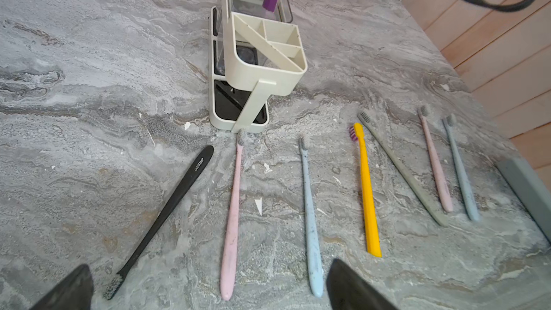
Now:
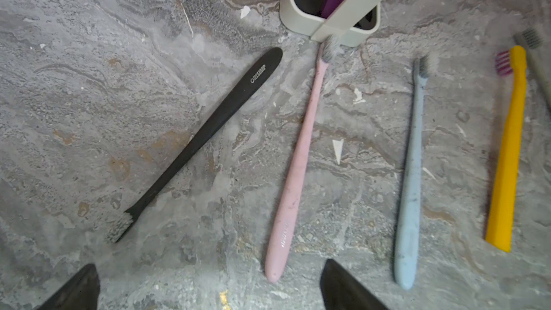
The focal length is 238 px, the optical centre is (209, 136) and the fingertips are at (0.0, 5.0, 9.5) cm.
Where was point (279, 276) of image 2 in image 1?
[230, 300]
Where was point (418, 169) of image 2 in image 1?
[312, 210]
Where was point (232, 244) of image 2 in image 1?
[194, 286]
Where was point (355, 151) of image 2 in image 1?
[270, 204]
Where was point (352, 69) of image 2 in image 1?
[260, 151]
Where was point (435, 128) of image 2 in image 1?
[320, 181]
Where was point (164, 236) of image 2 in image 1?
[145, 289]
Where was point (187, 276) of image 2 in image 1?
out of view
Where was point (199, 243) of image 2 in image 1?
[171, 289]
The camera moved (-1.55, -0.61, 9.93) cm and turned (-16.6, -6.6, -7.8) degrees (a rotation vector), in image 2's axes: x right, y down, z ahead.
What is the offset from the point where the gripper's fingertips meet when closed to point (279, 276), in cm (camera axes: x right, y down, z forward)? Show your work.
In image 1: (230, 300)
Lens distortion: small
With the camera's turn undone = (230, 300) rotated by (16.6, 6.6, 7.8) degrees = (238, 217)
Disparity in y = 217 - 276 = -59 px
Pixels from centre = 217 - 136 = 81 px
Depth = (focal length * move down - pixels from centre * move ahead) / disparity = (238 * (-0.61) - 81 * 9.93) / (-59) = (-145.18 - 804.33) / (-59) = -949.51 / (-59) = 16.1 cm
Right of the camera: about 4.7 cm
Down from the camera: about 8.9 cm
Offset = (right, down, depth) - fingertips = (4.7, 8.9, 16.1) - (0.0, 5.0, 9.5) = (4.7, 3.9, 6.6) cm
Would closing now pinch that exact spot? no
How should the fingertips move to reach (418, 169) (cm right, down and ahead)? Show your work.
In image 1: (312, 210)
Lens distortion: small
With the camera's turn undone = (312, 210) rotated by (16.6, 6.6, 7.8) degrees = (333, 156)
Disparity in x = 333 - 418 = -85 px
Pixels from centre = 333 - 209 = 124 px
Depth = (focal length * move right - pixels from centre * move ahead) / disparity = (238 * (-1.55) - 124 * 9.93) / (-85) = (-368.9 - 1231.32) / (-85) = -1600.22 / (-85) = 18.8 cm
Right of the camera: about 16.6 cm
Down from the camera: about 2.4 cm
Offset = (right, down, depth) - fingertips = (16.6, 2.4, 18.8) - (0.0, 5.0, 9.5) = (16.6, -2.6, 9.3) cm
Would closing now pinch that exact spot? no
